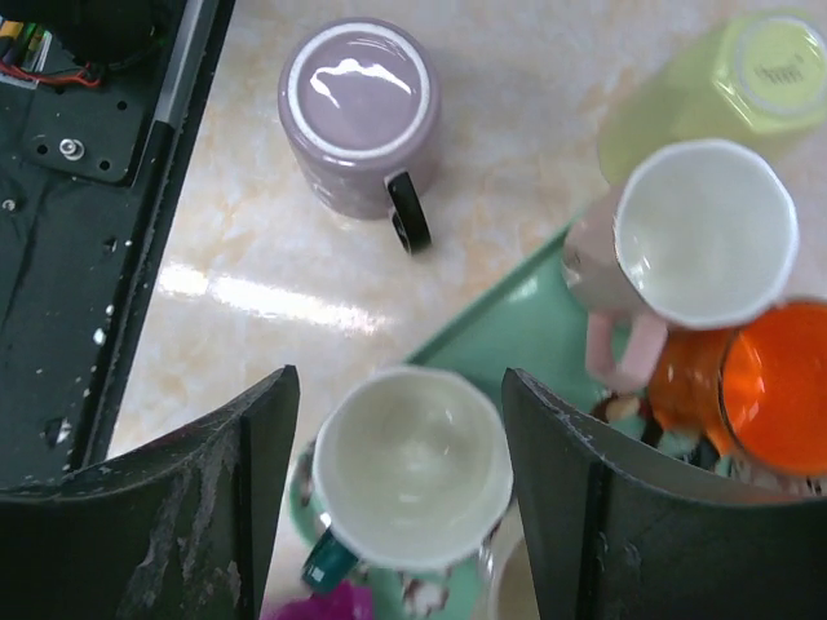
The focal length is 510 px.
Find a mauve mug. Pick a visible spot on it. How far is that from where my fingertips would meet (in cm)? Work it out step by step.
Where the fingertips would meet: at (400, 383), depth ≈ 14.9 cm
Mauve mug: at (357, 84), depth ≈ 25.0 cm
Forward = object depth − fingertip depth = 25.0 − 14.9 = 10.1 cm
Right of the fingertips ≈ -2.4 cm
Down from the fingertips ≈ -13.4 cm
Distance = √(forward² + right² + down²) = √(10.1² + (-2.4)² + (-13.4)²) = 17.0 cm
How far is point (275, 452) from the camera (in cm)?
12.4
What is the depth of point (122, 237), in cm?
32.6
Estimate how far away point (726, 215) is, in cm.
24.2
